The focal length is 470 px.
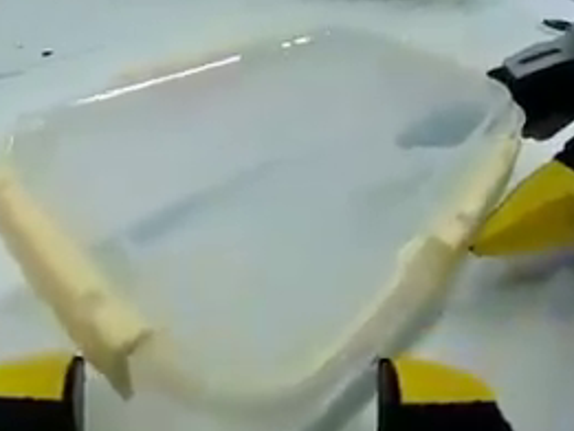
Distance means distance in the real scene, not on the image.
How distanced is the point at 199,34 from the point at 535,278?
348mm

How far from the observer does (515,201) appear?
0.154 metres

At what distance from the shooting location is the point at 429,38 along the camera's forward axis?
472mm

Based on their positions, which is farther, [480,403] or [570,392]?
[570,392]

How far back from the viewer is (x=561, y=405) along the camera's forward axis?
0.142 metres

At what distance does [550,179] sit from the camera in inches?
5.93

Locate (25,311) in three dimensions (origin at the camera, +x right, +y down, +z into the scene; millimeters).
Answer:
(-95, 39, 150)

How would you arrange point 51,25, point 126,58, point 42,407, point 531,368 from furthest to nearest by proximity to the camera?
point 51,25
point 126,58
point 531,368
point 42,407

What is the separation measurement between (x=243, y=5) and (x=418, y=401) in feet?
1.645

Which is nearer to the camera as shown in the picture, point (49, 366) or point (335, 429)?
point (49, 366)

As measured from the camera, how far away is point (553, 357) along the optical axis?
16.0 centimetres

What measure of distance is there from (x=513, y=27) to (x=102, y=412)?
2.254 feet

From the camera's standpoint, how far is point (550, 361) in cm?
15.8

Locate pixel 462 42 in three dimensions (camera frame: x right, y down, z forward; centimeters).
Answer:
(20.6, -18.8, 47.8)

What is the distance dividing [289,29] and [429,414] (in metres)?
0.417

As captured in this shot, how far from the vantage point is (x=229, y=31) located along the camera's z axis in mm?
413

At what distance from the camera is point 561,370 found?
155 millimetres
